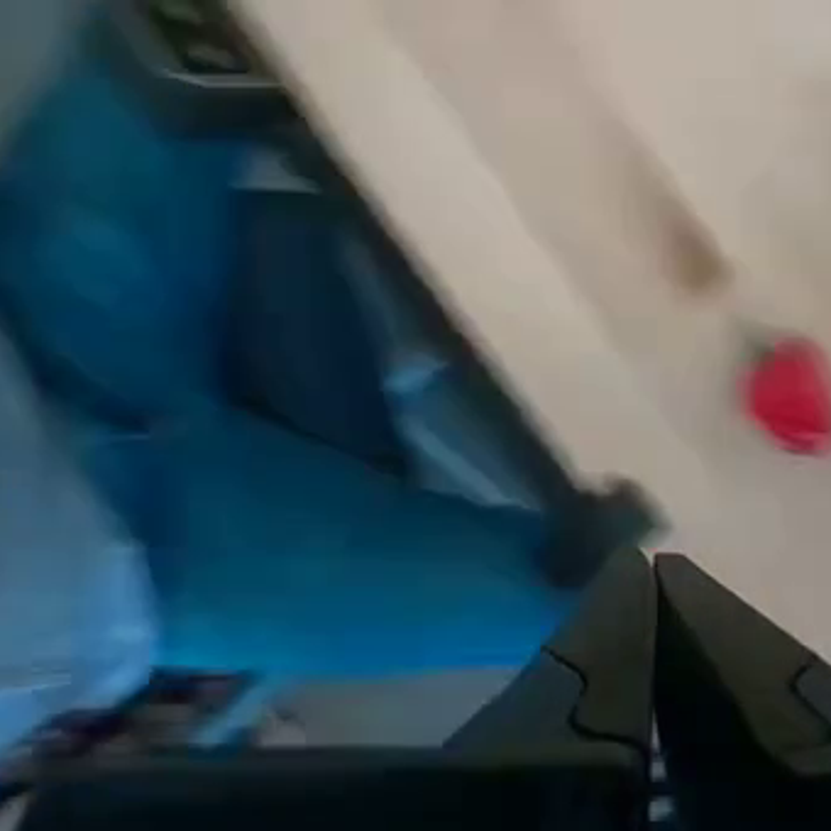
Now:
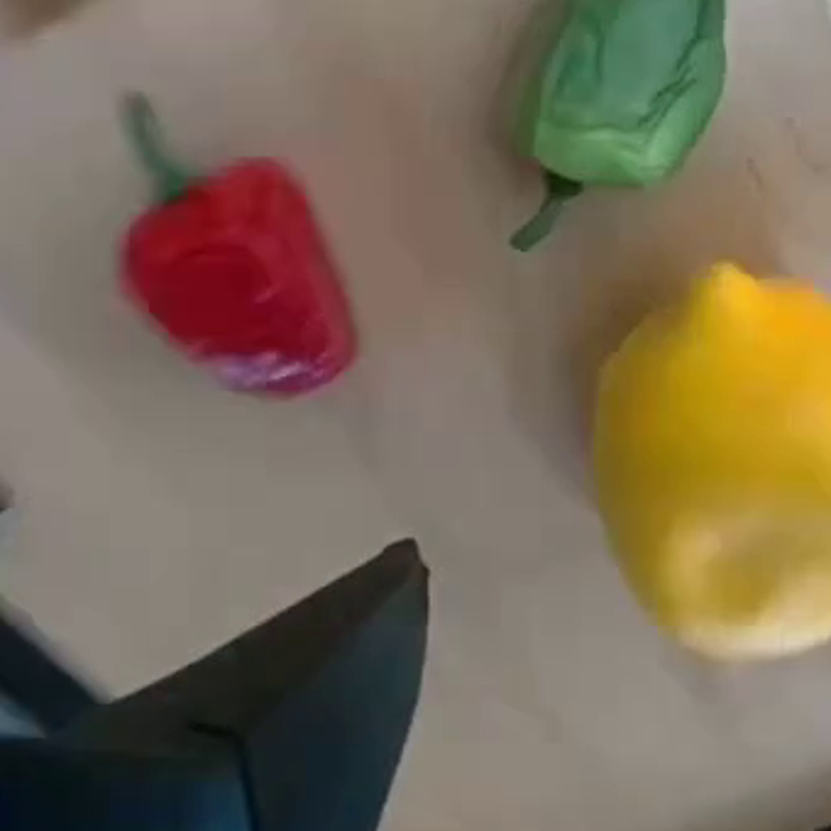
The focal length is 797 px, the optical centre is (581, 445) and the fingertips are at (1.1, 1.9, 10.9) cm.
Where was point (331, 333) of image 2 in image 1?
out of view
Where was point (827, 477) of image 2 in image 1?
out of view
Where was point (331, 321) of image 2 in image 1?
out of view
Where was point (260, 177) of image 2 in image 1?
[799, 346]
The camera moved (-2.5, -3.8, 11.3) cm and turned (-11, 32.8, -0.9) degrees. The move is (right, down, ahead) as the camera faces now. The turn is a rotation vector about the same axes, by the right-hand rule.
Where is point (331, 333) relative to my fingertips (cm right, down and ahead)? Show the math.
In image 1: out of view, so can't triangulate
Depth by eye ≈ 12.0 cm
Right of the camera = (x - centre x) · depth / focal length = (331 - 581) · 12.0 / 797 = -3.8 cm
Down from the camera = (y - centre y) · depth / focal length = (333 - 445) · 12.0 / 797 = -1.7 cm
Offset = (right, down, depth) - fingertips = (-3.8, -1.7, 12.0) - (1.1, 1.9, 10.9) = (-4.9, -3.6, 1.1) cm
Would closing now pinch that exact spot? no
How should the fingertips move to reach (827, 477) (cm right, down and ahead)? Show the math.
In image 1: out of view, so can't triangulate
Depth by eye ≈ 10.6 cm
Right of the camera = (x - centre x) · depth / focal length = (827 - 581) · 10.6 / 797 = 3.3 cm
Down from the camera = (y - centre y) · depth / focal length = (477 - 445) · 10.6 / 797 = 0.4 cm
Offset = (right, down, depth) - fingertips = (3.3, 0.4, 10.6) - (1.1, 1.9, 10.9) = (2.2, -1.5, -0.3) cm
Would closing now pinch that exact spot? maybe
